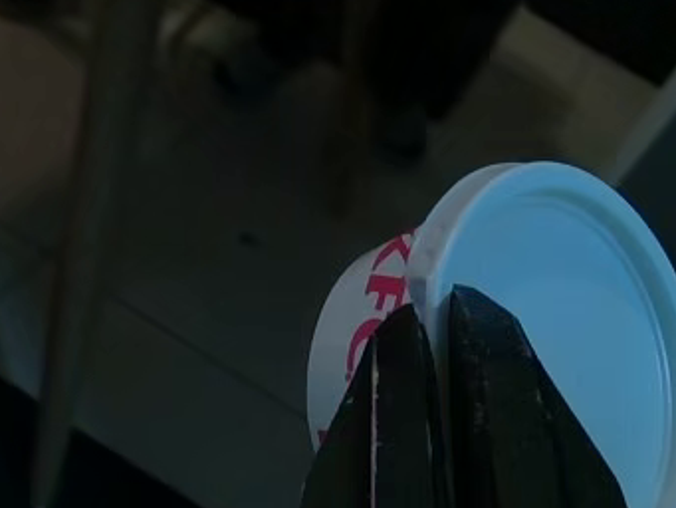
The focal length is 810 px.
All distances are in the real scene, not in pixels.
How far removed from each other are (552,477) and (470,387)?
0.01 metres

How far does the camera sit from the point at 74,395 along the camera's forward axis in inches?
32.16

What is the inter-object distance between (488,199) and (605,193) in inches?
1.40

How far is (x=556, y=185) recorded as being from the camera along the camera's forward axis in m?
0.14

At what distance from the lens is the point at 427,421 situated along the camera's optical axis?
8.1 centimetres

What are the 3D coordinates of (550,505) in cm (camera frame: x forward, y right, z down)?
(7.2, 1.9, 2.2)

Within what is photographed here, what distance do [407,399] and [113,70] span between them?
0.57 meters

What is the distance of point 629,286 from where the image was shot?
5.98 inches

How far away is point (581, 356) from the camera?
14.4 cm

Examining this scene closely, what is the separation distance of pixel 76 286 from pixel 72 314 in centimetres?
3.3

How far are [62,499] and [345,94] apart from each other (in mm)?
638

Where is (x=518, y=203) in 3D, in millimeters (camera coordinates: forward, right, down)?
(132, 30, -8)

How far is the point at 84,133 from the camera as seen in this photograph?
25.21 inches

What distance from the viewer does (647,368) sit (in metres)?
0.15

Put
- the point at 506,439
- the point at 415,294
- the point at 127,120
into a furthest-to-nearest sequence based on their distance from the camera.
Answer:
the point at 127,120 > the point at 415,294 > the point at 506,439

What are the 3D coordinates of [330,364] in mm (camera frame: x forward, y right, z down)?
(130, -1, 18)

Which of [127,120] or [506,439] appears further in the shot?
[127,120]

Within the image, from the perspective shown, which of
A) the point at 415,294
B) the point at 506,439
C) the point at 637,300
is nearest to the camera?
the point at 506,439

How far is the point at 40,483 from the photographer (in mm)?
874

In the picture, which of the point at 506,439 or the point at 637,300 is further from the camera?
the point at 637,300

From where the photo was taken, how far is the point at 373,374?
88 mm

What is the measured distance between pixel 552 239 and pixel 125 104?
53.7 cm
